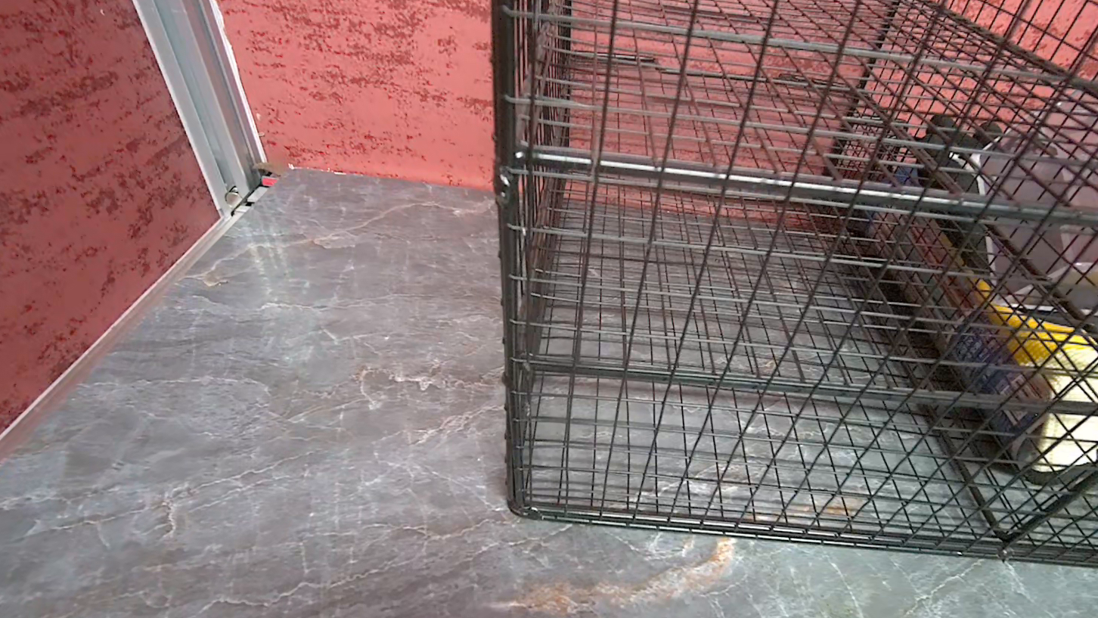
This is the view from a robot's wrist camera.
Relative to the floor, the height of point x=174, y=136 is 0.022 m.
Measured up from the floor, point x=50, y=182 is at 0.037 m.
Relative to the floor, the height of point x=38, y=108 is 0.068 m.
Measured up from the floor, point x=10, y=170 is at 0.051 m.
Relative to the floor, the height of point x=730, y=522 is 0.000 m.
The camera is 0.195 m above the floor.
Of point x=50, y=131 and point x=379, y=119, point x=50, y=131 is higher.
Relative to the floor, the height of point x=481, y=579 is 0.000 m.
